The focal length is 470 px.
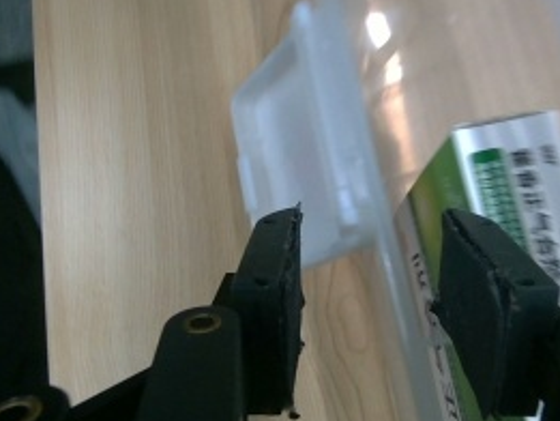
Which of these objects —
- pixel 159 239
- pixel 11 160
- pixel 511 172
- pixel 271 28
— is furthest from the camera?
pixel 11 160

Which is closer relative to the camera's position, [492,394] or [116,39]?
[492,394]

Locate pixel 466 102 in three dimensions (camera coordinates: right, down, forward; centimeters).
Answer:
(9.1, -5.3, 21.8)

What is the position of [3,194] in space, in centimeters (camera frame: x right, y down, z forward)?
(-16.3, -0.9, 29.7)

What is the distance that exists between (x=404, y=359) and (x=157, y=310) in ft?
0.356

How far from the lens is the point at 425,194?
14.9 centimetres

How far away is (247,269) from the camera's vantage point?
8.0cm

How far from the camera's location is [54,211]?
224 mm

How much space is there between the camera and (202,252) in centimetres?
21.3

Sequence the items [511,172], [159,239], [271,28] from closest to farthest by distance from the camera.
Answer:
[511,172], [159,239], [271,28]

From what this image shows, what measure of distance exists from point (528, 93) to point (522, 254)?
175 mm

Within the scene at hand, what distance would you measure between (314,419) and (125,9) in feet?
0.715

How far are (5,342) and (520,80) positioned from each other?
0.999 ft

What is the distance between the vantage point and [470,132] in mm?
116

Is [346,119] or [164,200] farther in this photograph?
[164,200]

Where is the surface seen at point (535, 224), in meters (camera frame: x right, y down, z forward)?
(0.063, 0.003, 0.108)

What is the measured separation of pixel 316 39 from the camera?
4.87 inches

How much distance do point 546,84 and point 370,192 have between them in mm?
159

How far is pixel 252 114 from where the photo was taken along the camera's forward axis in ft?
0.551

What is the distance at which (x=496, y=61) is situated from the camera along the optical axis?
221 millimetres

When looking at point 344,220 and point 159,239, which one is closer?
point 344,220

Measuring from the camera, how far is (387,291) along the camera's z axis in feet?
0.658

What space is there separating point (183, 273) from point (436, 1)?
0.604 feet
